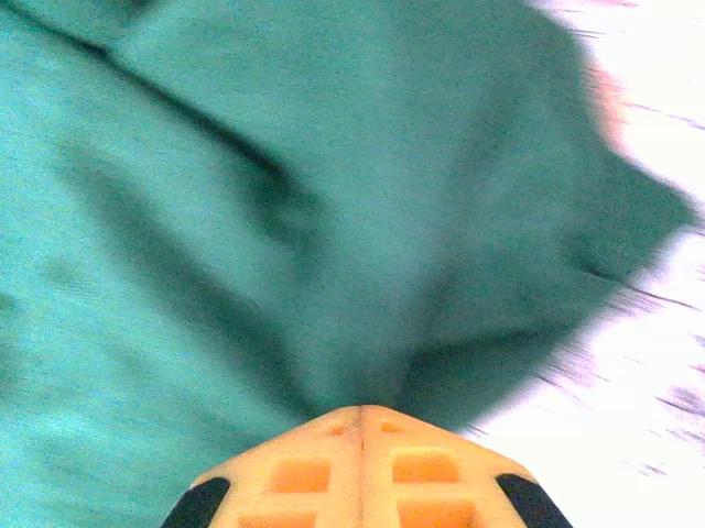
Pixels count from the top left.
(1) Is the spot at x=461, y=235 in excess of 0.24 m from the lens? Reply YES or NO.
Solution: NO.
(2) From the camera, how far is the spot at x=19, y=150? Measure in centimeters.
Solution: Close to 12.2 cm.
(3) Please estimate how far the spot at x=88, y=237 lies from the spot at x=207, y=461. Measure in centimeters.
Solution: About 6.8 cm.
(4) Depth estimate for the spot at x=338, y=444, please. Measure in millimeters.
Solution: The depth is 73 mm.
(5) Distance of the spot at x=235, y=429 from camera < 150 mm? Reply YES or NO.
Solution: YES.
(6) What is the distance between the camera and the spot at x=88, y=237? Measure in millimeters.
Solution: Maybe 110 mm.
